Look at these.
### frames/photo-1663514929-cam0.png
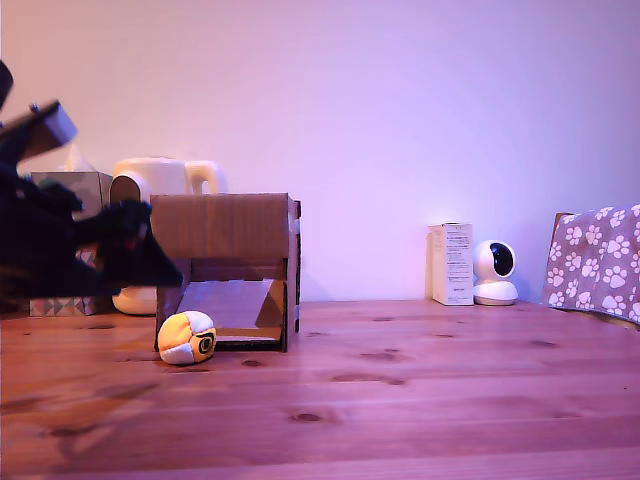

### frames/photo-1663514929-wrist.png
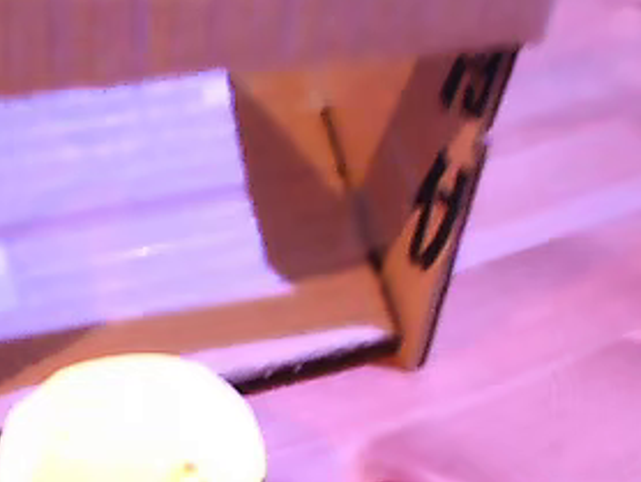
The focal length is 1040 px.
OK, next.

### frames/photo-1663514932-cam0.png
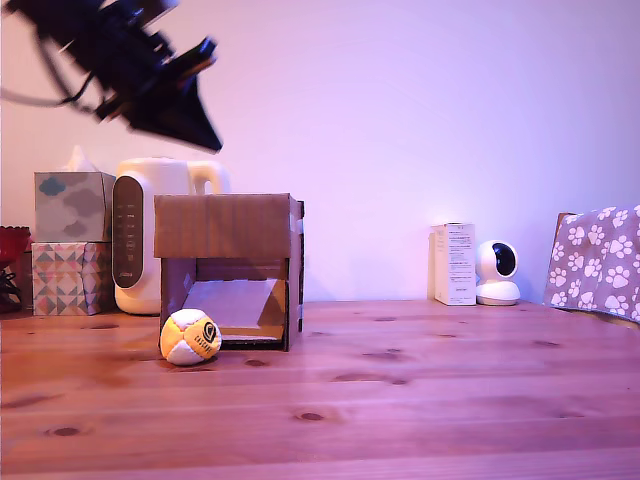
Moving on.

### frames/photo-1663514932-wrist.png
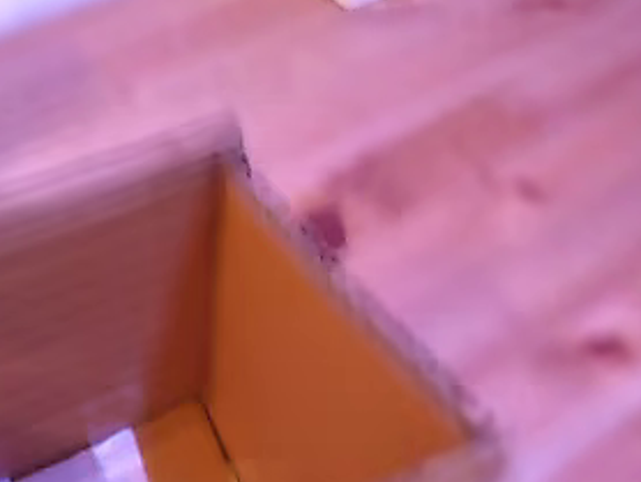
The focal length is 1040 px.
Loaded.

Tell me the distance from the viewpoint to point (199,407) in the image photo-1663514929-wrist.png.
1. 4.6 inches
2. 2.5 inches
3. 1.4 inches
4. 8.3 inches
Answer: 4
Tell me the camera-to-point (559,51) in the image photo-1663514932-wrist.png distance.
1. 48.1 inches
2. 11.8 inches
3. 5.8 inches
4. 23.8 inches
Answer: 4
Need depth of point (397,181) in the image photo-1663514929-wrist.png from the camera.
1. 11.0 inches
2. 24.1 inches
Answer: 1
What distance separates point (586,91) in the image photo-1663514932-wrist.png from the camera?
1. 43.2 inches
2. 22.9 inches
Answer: 2
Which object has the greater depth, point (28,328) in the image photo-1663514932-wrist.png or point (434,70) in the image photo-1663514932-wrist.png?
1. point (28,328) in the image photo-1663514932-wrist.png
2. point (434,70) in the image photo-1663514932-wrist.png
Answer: 2
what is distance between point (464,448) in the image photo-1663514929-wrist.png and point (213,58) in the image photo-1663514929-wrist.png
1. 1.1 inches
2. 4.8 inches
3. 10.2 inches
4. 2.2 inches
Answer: 2
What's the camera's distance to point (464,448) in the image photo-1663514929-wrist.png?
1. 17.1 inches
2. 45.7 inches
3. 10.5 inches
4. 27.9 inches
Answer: 3
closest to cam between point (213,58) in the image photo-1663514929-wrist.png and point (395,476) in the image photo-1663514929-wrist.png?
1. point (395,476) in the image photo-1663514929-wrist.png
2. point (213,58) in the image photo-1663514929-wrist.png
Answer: 2
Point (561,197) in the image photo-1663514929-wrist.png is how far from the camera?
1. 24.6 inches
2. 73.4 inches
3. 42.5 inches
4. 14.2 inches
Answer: 4
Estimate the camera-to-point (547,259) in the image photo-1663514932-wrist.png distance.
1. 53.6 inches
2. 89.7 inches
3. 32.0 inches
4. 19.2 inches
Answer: 4
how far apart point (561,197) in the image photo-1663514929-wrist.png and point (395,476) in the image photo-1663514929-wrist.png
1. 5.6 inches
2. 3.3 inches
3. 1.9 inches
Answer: 1
